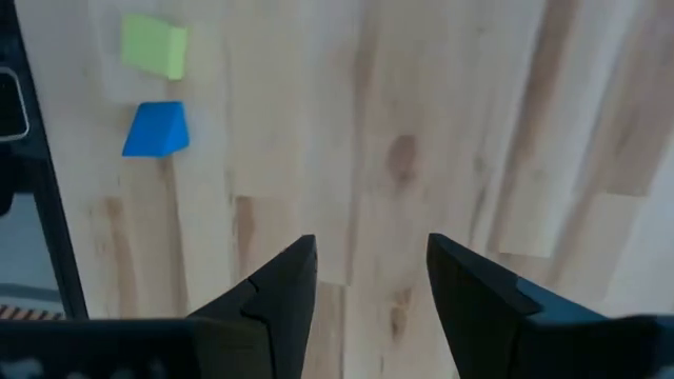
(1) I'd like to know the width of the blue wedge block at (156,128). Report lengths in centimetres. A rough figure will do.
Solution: 3 cm
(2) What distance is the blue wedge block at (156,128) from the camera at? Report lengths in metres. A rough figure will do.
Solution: 0.21 m
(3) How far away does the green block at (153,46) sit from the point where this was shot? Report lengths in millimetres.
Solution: 212 mm
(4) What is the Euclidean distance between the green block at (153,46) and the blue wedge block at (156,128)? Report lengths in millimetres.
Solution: 51 mm
